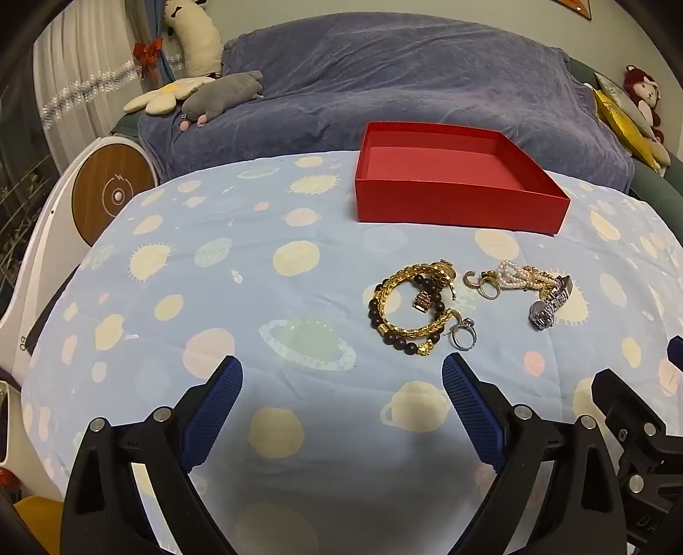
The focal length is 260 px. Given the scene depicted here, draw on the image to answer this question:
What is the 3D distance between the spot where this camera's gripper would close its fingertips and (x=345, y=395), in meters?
0.039

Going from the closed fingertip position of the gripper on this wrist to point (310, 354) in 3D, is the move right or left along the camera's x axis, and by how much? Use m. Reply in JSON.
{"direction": "left", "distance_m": 0.022}

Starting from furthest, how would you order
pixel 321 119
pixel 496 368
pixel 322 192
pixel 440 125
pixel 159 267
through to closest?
1. pixel 321 119
2. pixel 440 125
3. pixel 322 192
4. pixel 159 267
5. pixel 496 368

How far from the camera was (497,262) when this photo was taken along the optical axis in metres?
0.215

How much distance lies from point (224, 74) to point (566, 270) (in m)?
1.789

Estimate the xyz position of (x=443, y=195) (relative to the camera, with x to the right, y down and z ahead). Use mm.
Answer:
(96, -88, 230)

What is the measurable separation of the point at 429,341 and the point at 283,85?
4.623 ft

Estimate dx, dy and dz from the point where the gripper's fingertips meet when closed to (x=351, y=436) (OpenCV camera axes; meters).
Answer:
(0.005, 0.051, 0.005)

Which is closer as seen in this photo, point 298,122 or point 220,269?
point 220,269

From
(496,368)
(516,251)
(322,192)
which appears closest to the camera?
(496,368)

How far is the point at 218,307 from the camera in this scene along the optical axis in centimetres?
21.0

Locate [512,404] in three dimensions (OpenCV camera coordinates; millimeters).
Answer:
(108, 75, 133)

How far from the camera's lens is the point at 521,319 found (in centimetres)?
17.3

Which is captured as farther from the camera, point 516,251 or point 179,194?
point 179,194

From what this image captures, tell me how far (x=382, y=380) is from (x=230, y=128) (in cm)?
103.0

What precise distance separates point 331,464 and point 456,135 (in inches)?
18.98

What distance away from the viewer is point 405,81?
2.872ft

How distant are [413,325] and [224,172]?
0.427m

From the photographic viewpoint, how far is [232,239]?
0.273 m

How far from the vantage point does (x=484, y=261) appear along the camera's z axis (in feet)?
0.714

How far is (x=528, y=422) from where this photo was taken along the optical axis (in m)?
0.060

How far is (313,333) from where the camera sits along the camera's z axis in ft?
0.610

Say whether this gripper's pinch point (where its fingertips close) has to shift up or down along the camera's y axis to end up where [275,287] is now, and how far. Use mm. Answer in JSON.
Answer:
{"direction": "up", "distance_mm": 35}

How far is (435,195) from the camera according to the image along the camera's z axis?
0.232 m

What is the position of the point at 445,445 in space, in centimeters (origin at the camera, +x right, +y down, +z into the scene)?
(5.9, 9.1, 12.4)

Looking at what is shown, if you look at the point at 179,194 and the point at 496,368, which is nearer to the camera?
the point at 496,368

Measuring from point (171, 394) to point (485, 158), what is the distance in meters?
0.524
